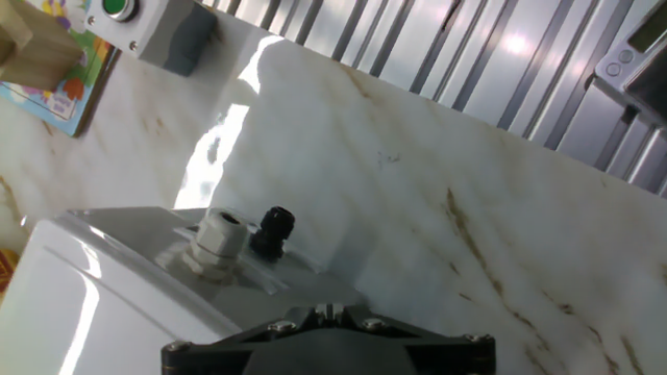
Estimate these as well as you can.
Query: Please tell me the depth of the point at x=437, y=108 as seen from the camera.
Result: Approximately 40.5cm.
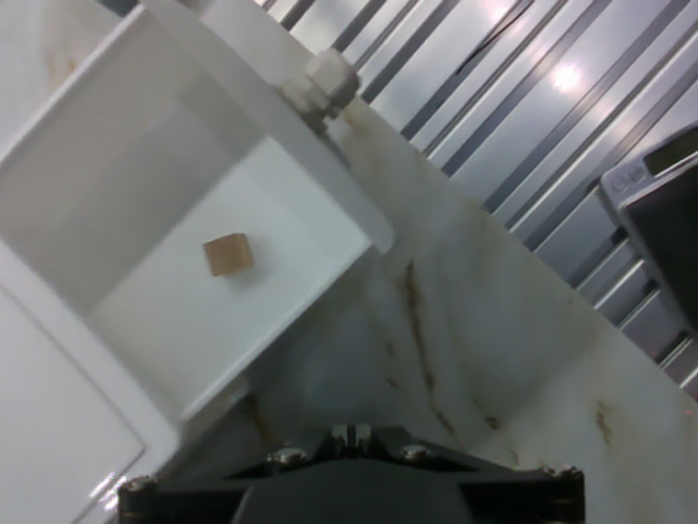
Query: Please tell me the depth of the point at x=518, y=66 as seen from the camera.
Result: Approximately 46.4cm.
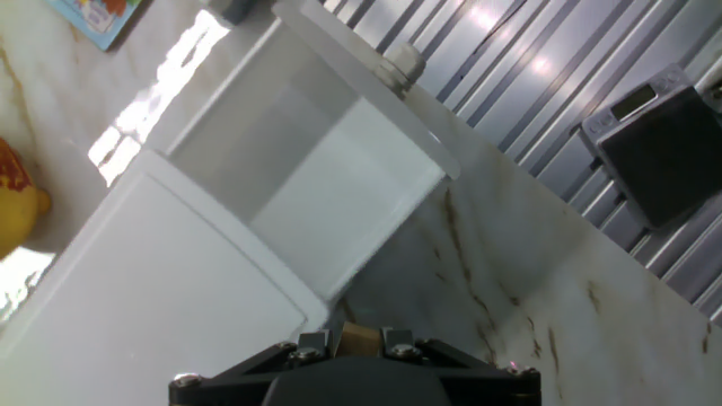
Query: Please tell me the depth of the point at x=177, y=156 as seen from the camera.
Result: Approximately 36.5cm.
